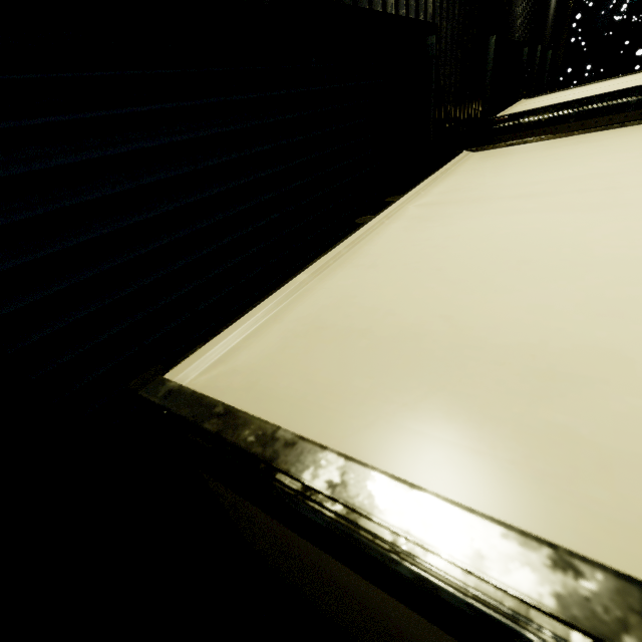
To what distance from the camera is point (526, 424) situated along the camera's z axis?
43 centimetres

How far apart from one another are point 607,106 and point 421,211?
3.81 meters

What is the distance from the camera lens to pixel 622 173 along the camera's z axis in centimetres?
121

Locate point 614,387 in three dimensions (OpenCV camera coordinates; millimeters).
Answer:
(411, 93, 449)

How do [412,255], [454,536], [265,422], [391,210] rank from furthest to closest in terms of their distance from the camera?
[391,210] > [412,255] > [265,422] > [454,536]

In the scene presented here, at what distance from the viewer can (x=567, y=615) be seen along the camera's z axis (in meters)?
0.26

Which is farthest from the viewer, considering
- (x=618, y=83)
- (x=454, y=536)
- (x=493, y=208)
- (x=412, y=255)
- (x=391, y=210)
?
(x=618, y=83)

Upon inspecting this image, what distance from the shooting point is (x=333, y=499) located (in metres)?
0.39

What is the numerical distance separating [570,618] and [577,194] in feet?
4.31

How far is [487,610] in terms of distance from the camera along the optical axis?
347 mm

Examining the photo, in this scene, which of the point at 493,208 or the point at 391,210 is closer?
the point at 493,208

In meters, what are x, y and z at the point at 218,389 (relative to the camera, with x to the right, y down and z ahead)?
(-0.21, 0.14, 0.66)

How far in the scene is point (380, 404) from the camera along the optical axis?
52cm

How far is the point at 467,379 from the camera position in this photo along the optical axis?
1.72ft

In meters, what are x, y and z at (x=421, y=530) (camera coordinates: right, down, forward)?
(0.10, 0.22, 0.33)

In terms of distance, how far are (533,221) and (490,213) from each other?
0.60 feet

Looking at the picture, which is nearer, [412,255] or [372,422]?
[372,422]

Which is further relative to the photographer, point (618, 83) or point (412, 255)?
point (618, 83)

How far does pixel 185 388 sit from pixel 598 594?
64 centimetres

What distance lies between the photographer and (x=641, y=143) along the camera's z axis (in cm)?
149

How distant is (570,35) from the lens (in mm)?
26031

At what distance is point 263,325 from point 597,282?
2.47 ft

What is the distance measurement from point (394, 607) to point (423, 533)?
0.33m
